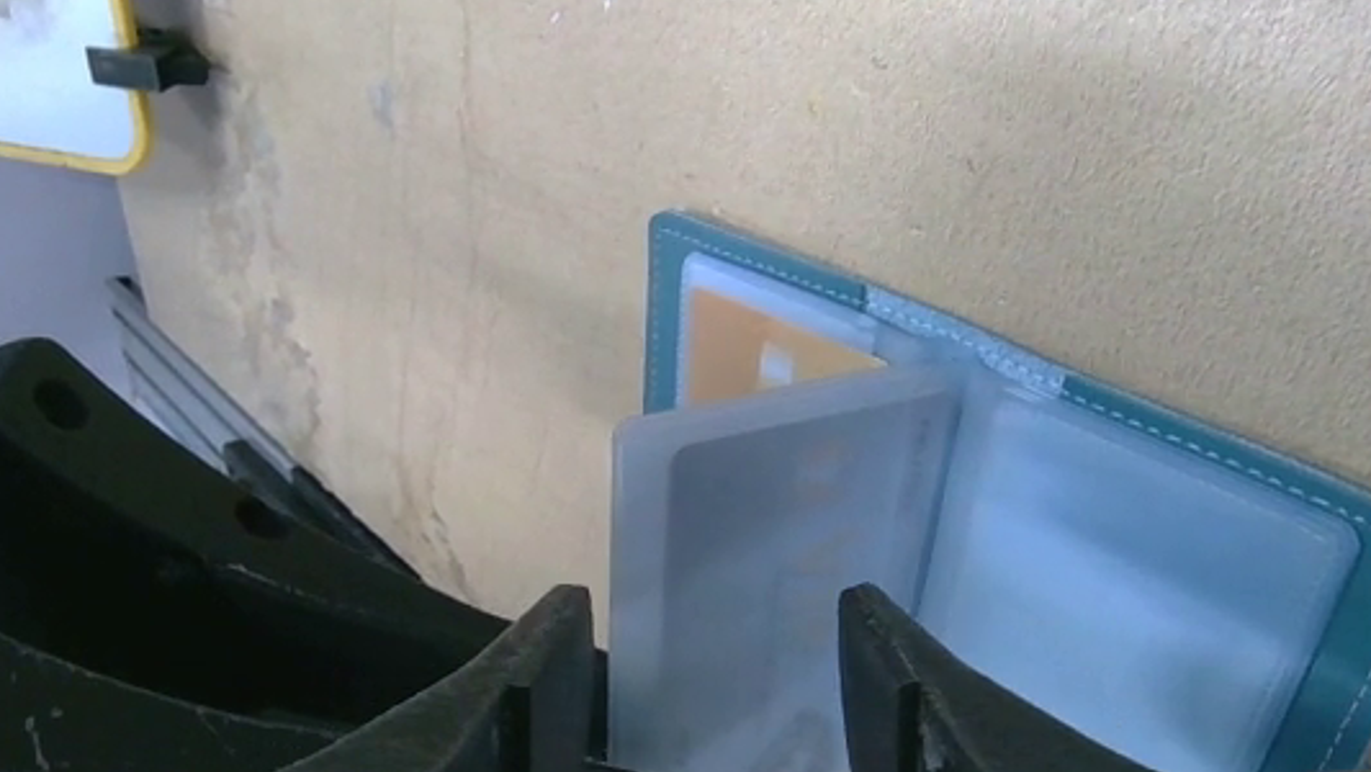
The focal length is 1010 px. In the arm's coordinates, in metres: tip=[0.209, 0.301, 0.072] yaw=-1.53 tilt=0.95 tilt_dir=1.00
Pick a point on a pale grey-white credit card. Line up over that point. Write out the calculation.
Pale grey-white credit card: at (808, 508)
Where the gripper would land: (849, 543)
Error right in the picture ≈ -0.003 m
Error up in the picture ≈ 0.008 m
Picture right, in the arm's axes = (cos(yaw), sin(yaw)) = (cos(-1.53), sin(-1.53)) = (0.041, -0.999)
Picture up, in the arm's axes = (-sin(yaw), cos(yaw)) = (0.999, 0.041)
Move = error right * picture right + error up * picture up = -0.003 * (0.041, -0.999) + 0.008 * (0.999, 0.041) = (0.008, 0.003) m
Goal = tip + move = (0.209, 0.301) + (0.008, 0.003) = (0.217, 0.304) m
Distance to move = sqrt(0.008^2 + 0.003^2) = 0.009 m
Lined up to begin with (within 0.02 m)? 0.009 < 0.02, so yes
